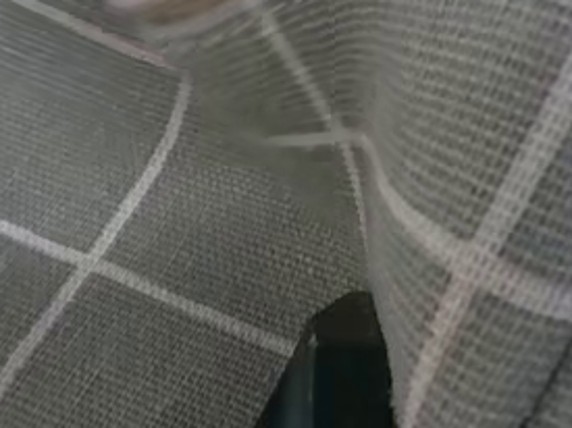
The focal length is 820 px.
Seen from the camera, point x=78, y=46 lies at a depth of 11 cm.
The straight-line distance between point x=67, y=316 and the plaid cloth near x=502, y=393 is 6 cm.
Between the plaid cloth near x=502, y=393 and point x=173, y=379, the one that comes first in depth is the plaid cloth near x=502, y=393.
